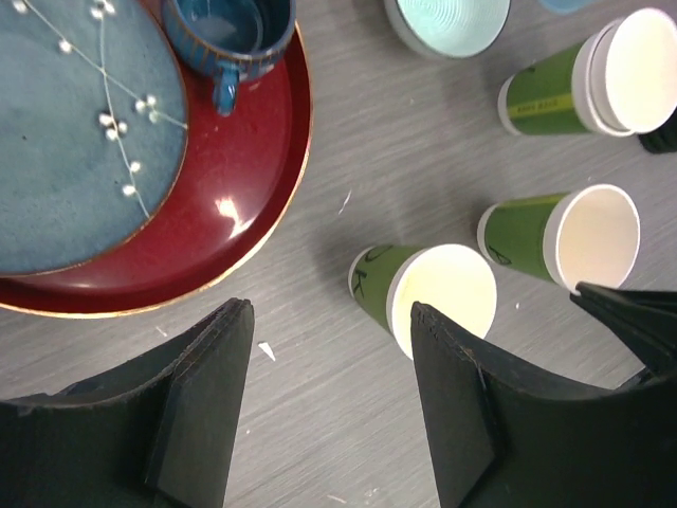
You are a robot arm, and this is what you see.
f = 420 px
Measured point to point, the surface at (205, 171) and the surface at (319, 377) are 20.7 centimeters apart.
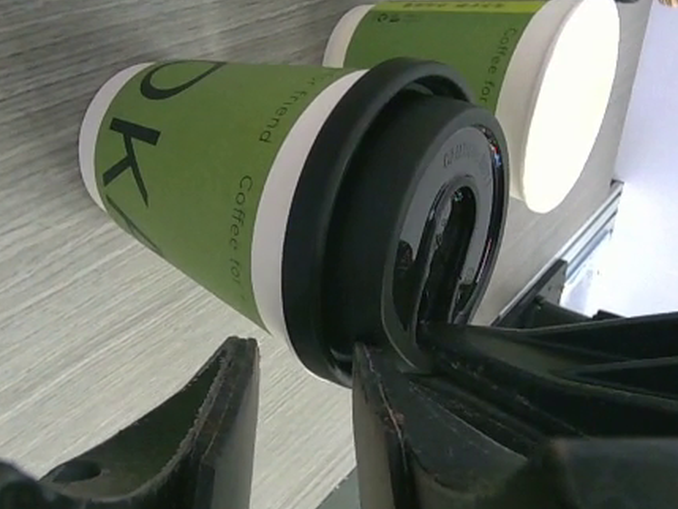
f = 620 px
Measured point to point, the surface at (468, 196) and the surface at (272, 139) are 5.3 centimeters apart.
